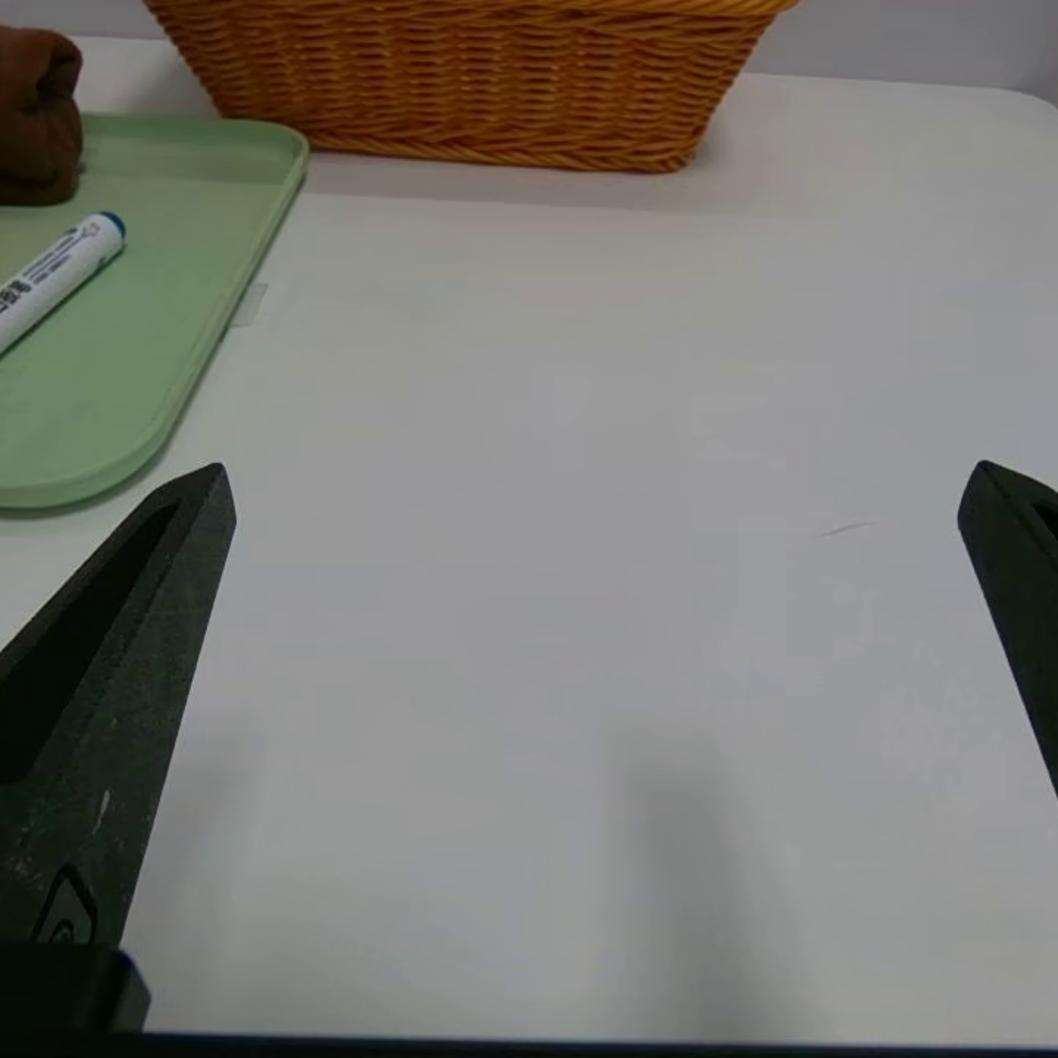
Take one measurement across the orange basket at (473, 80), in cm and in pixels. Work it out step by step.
Real span ≈ 23.6 cm
Edge pixels: (202, 86), (731, 86)
Apparent span = 731 − 202 = 529 px
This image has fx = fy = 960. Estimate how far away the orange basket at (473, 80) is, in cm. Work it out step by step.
Depth = focal length × real span ÷ apparent span = 960 × 23.6 ÷ 529 = 42.8 cm
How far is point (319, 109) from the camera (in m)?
0.434
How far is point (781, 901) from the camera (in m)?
0.187
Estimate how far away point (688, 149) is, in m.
0.440
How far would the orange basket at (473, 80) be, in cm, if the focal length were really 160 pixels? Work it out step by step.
Depth = focal length × real span ÷ apparent span = 160 × 23.6 ÷ 529 = 7.1 cm
